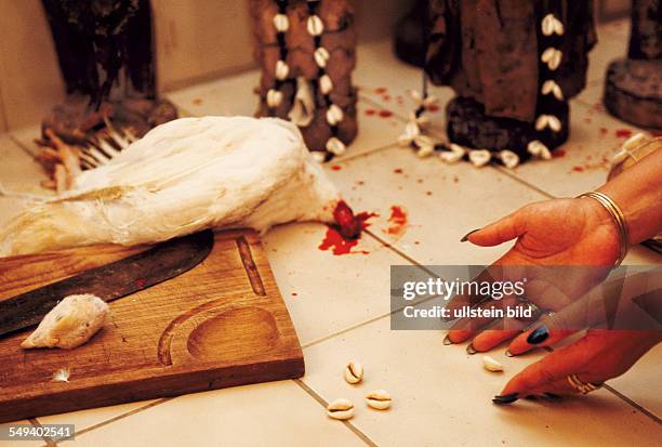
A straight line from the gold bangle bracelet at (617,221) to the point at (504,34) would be 0.3 meters long.
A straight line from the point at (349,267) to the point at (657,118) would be 0.5 meters long.
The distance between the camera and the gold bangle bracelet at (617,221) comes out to 1.2 meters.
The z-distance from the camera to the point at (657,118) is 1.6 meters.
